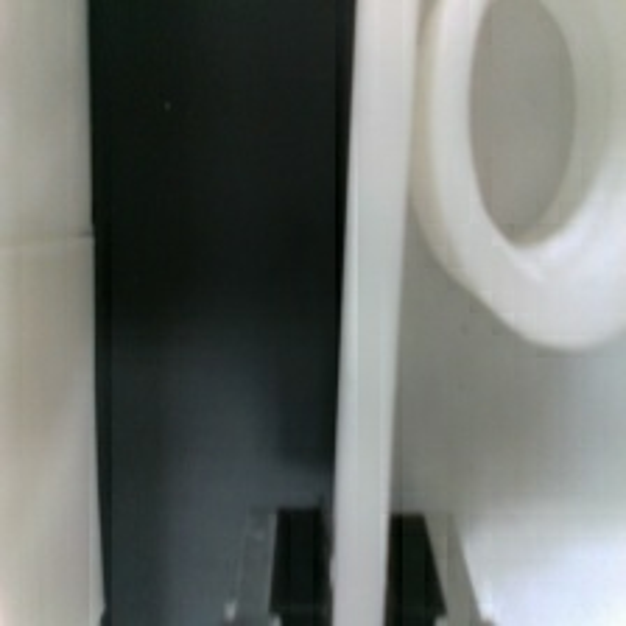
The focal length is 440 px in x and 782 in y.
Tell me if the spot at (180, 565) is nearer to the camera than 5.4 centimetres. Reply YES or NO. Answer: NO
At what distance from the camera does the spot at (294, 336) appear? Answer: 10.0 centimetres
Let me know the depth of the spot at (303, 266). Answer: 9.8 centimetres
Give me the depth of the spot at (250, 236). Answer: 9.8 centimetres
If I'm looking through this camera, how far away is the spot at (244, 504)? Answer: 10.4 centimetres
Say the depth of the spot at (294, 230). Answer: 9.8 centimetres
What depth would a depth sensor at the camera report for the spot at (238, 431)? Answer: 10.3 centimetres
